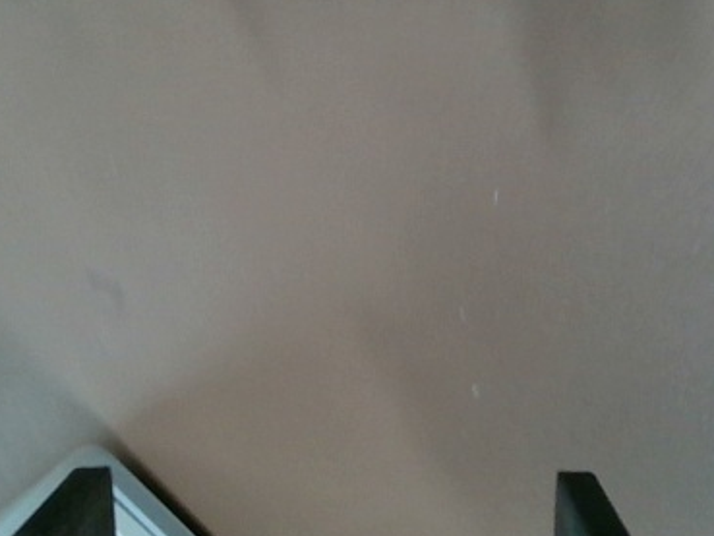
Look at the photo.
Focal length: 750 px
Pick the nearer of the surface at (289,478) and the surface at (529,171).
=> The closer one is the surface at (529,171).
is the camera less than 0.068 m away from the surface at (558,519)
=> no
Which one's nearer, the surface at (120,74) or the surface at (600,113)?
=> It's the surface at (600,113).
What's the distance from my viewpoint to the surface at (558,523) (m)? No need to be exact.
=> Roughly 0.15 m.
